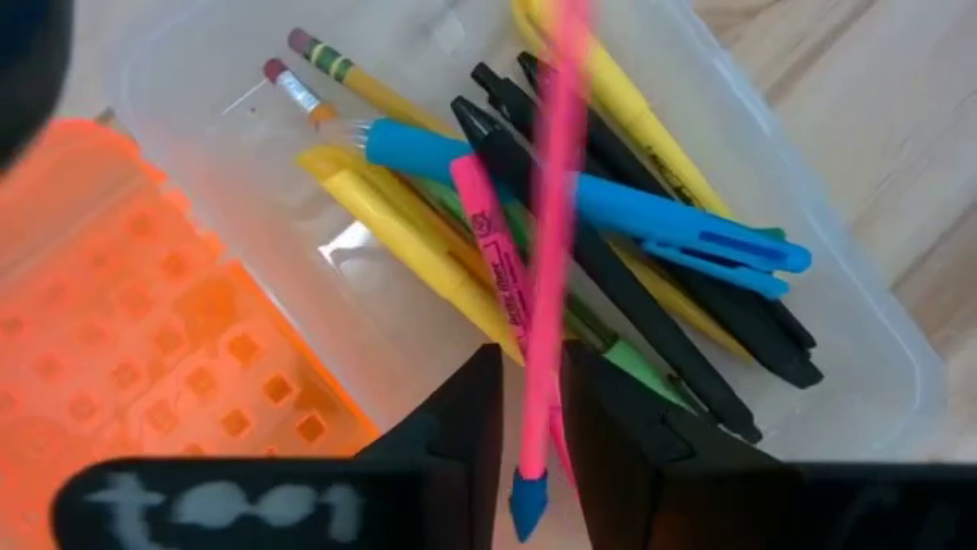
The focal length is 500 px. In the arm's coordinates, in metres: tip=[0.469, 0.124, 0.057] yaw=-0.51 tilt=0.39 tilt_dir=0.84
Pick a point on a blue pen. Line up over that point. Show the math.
Blue pen: pixel (594, 199)
Where the gripper would land: (508, 343)
Offset right in the image ≈ 0.021 m
Offset up in the image ≈ 0.043 m
Image right, in the arm's axes = (cos(yaw), sin(yaw)) = (cos(-0.51), sin(-0.51)) = (0.873, -0.488)
Image up, in the arm's axes = (-sin(yaw), cos(yaw)) = (0.488, 0.873)
Move = offset right · image right + offset up · image up = 0.021 · (0.873, -0.488) + 0.043 · (0.488, 0.873) = (0.039, 0.027) m
New position = tip + move = (0.469, 0.124) + (0.039, 0.027) = (0.508, 0.151) m
Distance to move = √(0.039² + 0.027²) = 0.047 m
Lined up to begin with (within 0.02 m)? 0.047 ≥ 0.02, so no
